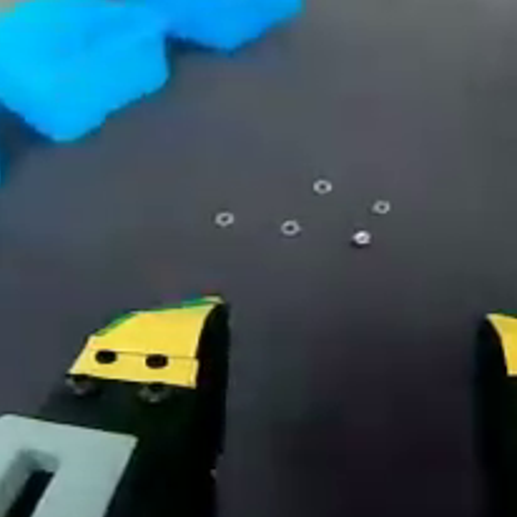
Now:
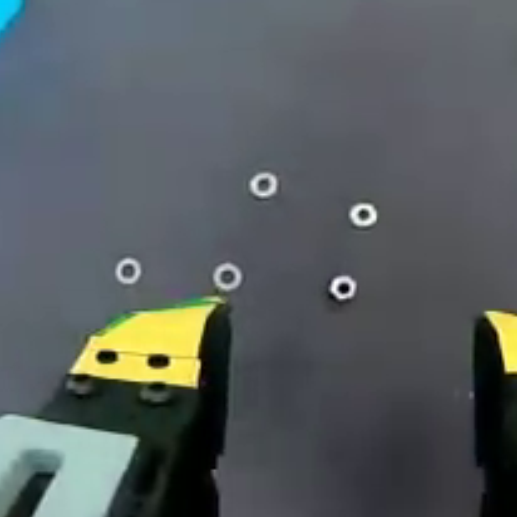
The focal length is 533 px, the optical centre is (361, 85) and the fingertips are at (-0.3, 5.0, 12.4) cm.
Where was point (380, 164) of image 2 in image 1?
[399, 211]
